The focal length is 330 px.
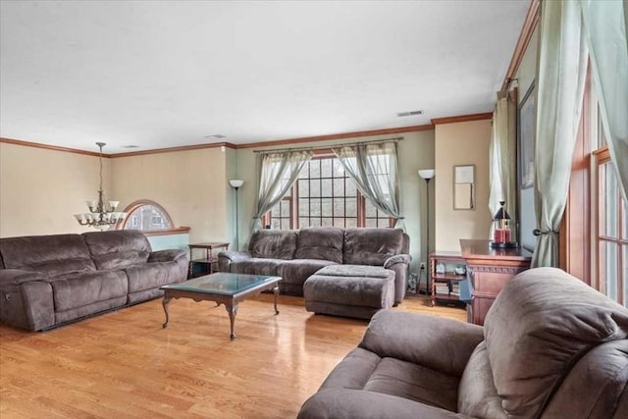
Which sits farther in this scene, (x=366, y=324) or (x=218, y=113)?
(x=218, y=113)

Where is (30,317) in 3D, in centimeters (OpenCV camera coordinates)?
(-283, 108, 328)

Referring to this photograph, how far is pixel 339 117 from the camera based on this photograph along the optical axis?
4488 mm

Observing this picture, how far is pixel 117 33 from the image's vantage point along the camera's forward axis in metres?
2.34

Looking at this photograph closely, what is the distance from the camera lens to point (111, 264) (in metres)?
4.70

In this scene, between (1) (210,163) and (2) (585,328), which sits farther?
(1) (210,163)

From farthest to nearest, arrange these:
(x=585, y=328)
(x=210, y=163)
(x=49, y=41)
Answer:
(x=210, y=163) → (x=49, y=41) → (x=585, y=328)

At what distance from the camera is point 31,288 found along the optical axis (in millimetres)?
3295

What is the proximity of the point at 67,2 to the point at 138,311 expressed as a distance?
3332mm

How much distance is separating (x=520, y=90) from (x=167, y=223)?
6.33m

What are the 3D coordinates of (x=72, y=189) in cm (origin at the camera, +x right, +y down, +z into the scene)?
(-475, -39, 646)

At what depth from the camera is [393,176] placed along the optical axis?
5098 mm

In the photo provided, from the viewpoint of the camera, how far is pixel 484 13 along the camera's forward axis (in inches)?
85.1

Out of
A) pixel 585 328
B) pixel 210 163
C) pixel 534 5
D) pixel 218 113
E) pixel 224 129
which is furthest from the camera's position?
pixel 210 163

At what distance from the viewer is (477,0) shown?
2.03 meters

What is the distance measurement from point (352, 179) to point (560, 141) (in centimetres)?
380

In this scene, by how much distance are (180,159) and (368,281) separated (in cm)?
468

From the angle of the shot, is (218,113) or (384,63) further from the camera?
(218,113)

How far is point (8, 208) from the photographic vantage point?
5578 mm

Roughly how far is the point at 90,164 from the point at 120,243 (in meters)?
2.97

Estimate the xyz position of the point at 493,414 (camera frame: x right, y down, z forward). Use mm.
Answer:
(552, 632, 1013)

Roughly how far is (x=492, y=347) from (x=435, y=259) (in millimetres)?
2976

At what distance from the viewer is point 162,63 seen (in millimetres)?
2811
